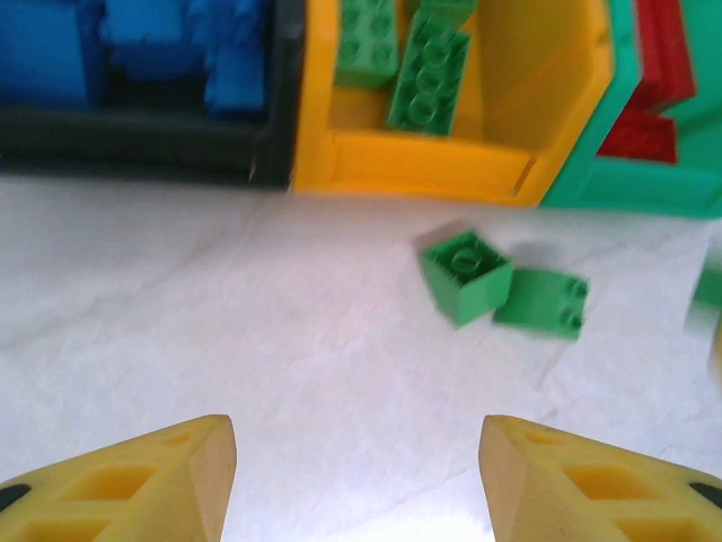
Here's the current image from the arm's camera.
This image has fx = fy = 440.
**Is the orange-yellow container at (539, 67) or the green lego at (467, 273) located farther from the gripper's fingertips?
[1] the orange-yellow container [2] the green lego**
1

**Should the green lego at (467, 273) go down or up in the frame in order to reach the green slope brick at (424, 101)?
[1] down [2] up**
2

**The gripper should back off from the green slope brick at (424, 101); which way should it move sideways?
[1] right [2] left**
2

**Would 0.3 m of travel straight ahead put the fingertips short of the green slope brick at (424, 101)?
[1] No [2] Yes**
1

